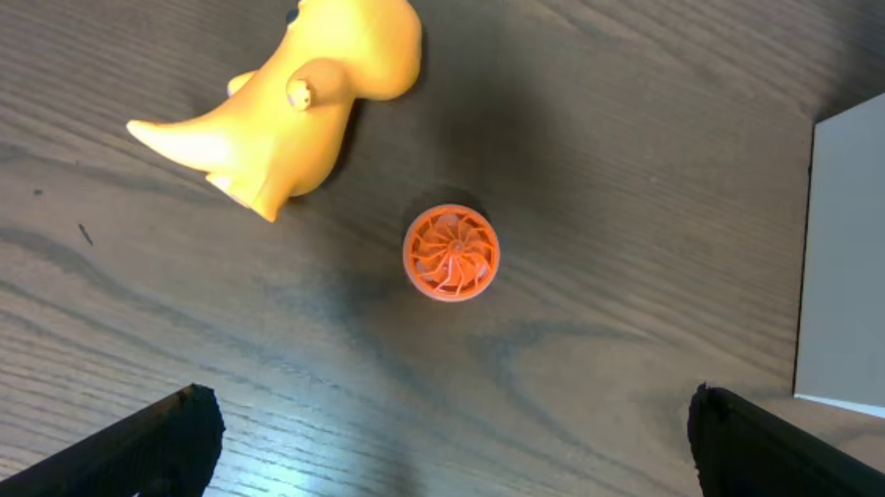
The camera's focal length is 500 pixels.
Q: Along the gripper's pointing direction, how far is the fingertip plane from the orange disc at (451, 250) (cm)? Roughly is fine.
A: 16
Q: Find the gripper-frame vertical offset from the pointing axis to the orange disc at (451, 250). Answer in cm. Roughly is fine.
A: down 5
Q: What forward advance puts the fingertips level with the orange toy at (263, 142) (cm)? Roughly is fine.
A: 15
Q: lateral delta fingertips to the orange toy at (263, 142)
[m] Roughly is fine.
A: left 0.08
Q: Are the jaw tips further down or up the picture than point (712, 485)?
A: up
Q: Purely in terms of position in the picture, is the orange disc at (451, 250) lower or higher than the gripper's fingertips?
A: higher
